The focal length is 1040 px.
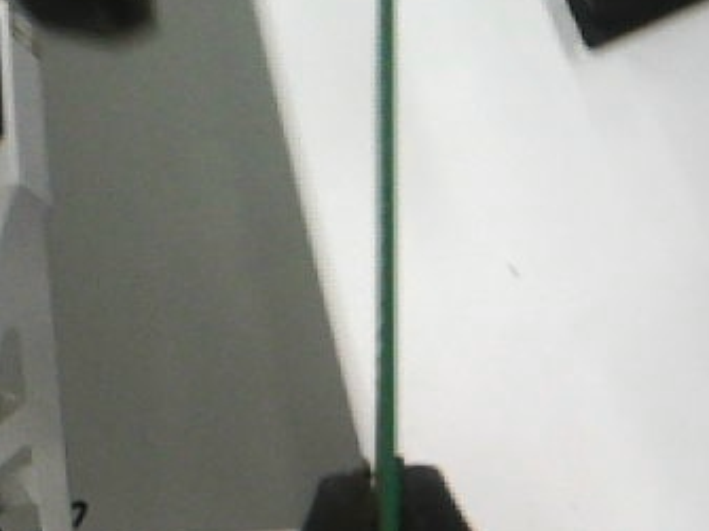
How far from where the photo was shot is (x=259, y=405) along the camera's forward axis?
1.095 metres

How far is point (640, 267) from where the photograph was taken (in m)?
0.289

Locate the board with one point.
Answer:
(386, 206)

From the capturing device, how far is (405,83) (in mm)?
354

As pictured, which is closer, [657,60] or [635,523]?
[635,523]

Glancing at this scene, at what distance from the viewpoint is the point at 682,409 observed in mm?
267

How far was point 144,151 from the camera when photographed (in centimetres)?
131.2

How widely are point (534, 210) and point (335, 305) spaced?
0.223 feet

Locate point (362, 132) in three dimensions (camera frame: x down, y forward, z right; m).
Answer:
(-0.045, 0.352, 0.003)

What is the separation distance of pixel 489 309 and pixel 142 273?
96.8 cm

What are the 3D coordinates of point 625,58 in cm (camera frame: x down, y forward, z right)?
(-6.4, 32.3, 8.4)

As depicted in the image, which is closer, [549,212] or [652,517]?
[652,517]

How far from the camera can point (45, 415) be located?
47.8 centimetres

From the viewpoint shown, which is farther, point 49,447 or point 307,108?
point 49,447

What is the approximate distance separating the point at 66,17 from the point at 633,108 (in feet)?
0.656

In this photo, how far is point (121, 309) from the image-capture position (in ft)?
3.986

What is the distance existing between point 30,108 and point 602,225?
0.892 ft

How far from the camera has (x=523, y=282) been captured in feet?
0.989
